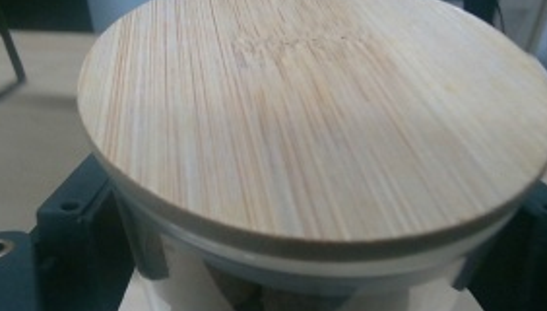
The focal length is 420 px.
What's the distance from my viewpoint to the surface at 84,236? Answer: 2.8 in
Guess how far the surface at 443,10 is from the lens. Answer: 3.6 in
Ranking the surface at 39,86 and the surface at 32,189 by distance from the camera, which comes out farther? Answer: the surface at 39,86
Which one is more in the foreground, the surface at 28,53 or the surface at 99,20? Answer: the surface at 28,53
